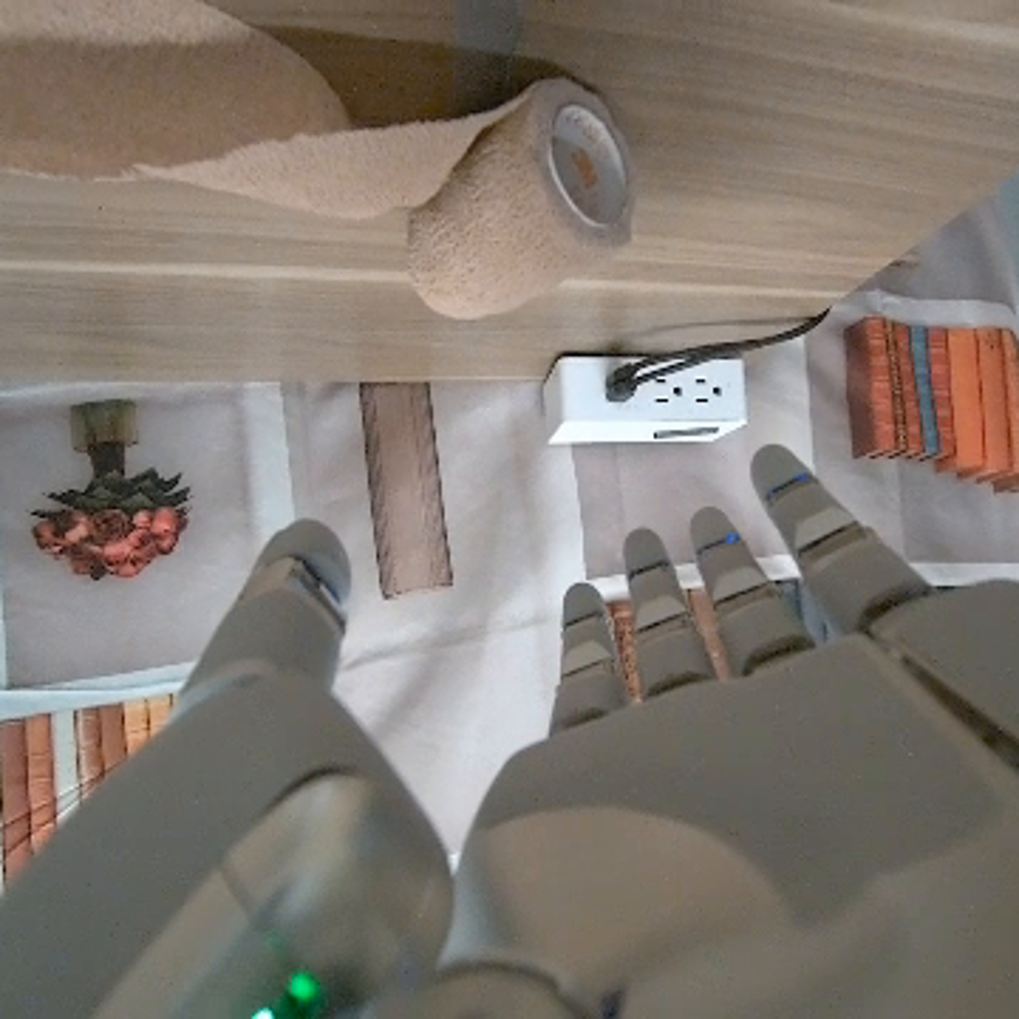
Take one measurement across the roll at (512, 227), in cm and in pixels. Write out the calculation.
Real size ≈ 8.3 cm
Endpoints: (431, 303), (615, 131)
Size in pixels = sqrt((615 - 431)^2 + (303 - 131)^2) = 252 px
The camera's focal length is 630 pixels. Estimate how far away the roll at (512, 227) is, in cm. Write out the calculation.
Distance from the camera = focal length * real size / size in pixels = 630 * 8.3 / 252 = 20.8 cm
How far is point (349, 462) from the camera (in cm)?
47.3
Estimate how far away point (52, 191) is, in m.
0.236
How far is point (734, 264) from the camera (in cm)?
32.3
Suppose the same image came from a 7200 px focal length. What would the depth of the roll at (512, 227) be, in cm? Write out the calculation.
Distance from the camera = focal length * real size / size in pixels = 7200 * 8.3 / 252 = 237.1 cm
